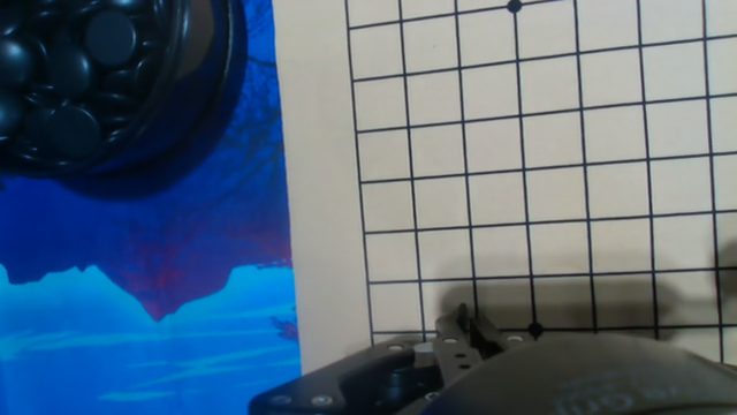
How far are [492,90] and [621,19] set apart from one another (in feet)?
0.185

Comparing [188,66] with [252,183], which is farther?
[252,183]

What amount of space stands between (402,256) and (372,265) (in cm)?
1.4

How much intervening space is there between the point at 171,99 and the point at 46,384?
0.176 meters

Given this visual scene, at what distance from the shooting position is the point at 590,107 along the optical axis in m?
0.213

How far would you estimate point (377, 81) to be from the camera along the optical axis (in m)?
0.229

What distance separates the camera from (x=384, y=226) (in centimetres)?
23.2

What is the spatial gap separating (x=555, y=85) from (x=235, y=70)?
140 mm

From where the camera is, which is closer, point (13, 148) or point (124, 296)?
point (13, 148)

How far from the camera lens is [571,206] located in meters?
0.216

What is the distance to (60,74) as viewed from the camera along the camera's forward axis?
209 millimetres

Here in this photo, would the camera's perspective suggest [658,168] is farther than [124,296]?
No

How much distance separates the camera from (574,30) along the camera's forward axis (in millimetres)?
213

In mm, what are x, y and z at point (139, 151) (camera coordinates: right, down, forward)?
(-97, -24, 216)

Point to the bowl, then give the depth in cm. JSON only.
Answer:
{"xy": [93, 80], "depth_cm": 20.5}

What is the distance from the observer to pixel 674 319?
21.1 centimetres

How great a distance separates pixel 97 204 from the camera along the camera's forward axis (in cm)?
26.0

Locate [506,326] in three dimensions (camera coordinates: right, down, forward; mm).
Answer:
(56, 50, 224)
